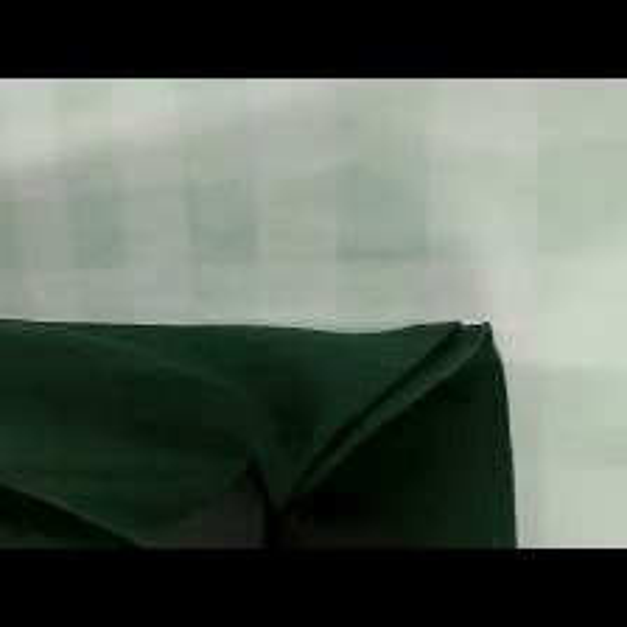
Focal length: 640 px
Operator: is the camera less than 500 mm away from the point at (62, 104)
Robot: yes
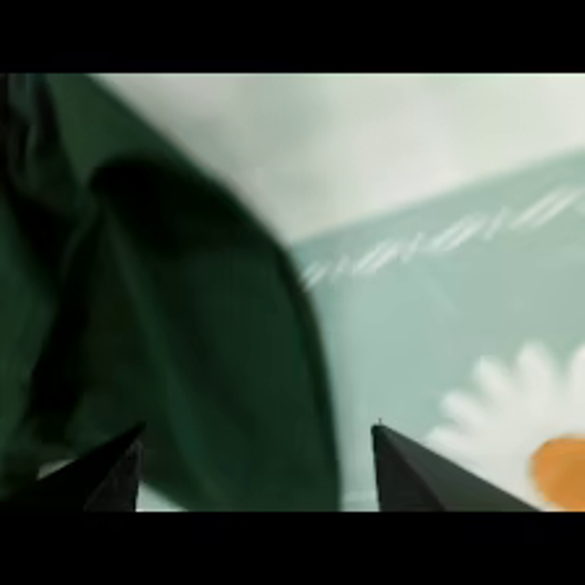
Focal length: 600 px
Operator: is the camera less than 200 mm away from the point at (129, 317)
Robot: no
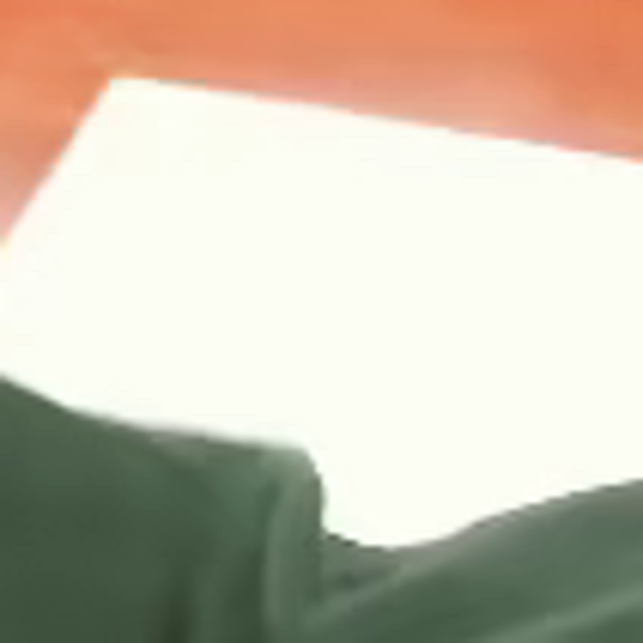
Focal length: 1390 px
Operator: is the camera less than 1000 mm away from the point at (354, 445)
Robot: yes
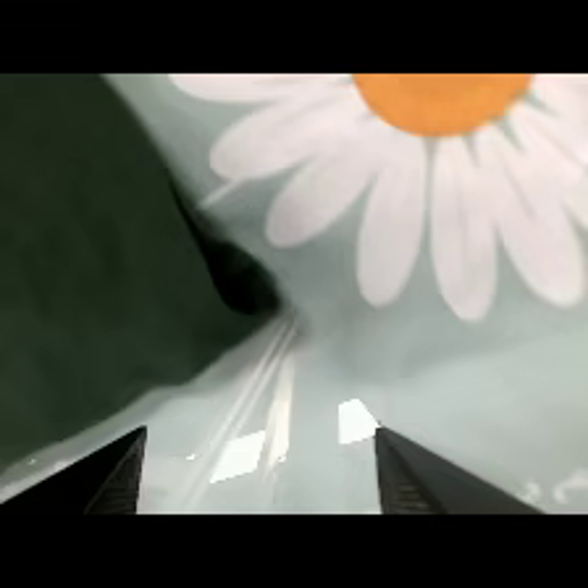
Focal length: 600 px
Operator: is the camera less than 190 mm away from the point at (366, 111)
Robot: yes
